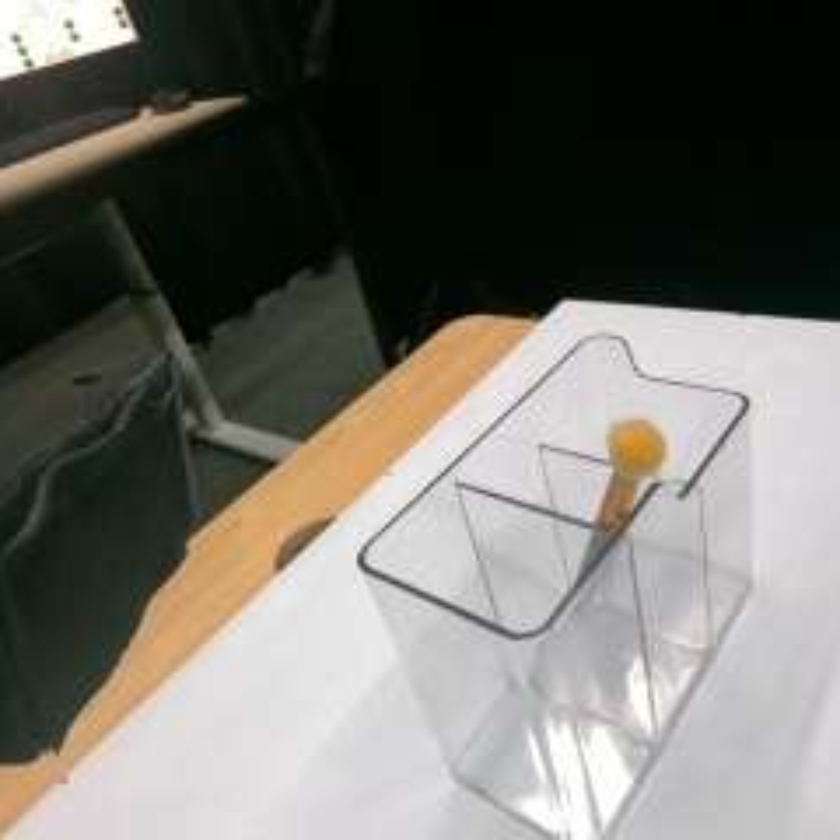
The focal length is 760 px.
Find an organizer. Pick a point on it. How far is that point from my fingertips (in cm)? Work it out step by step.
Where the fingertips would meet: at (547, 434), depth ≈ 11.2 cm
Organizer: at (558, 617), depth ≈ 17.6 cm
Forward = object depth - fingertip depth = 17.6 - 11.2 = 6.4 cm
Right of the fingertips ≈ 0.8 cm
Down from the fingertips ≈ 4.3 cm
Distance = sqrt(forward^2 + right^2 + down^2) = sqrt(6.4^2 + 0.8^2 + 4.3^2) = 7.8 cm
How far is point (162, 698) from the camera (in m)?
0.316
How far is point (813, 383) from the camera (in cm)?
39.7
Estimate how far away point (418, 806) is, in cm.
25.3
